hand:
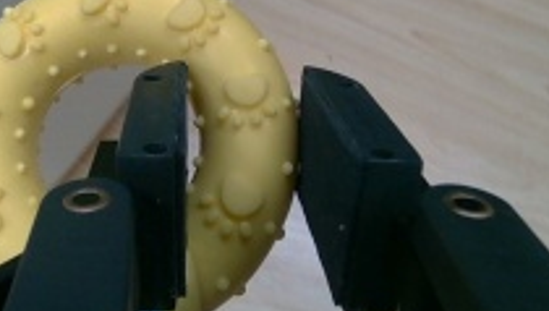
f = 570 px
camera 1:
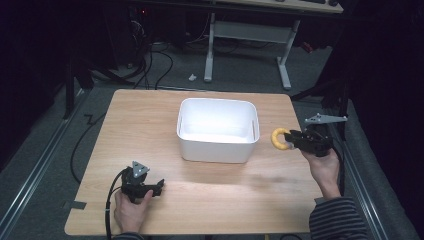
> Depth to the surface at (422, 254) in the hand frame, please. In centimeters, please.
7.2 cm
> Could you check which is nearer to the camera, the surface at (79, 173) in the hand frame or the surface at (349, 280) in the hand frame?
the surface at (349, 280) in the hand frame
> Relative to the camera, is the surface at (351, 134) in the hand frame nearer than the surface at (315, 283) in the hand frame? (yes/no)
yes
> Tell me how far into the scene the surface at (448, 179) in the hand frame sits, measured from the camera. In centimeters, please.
29.1 cm
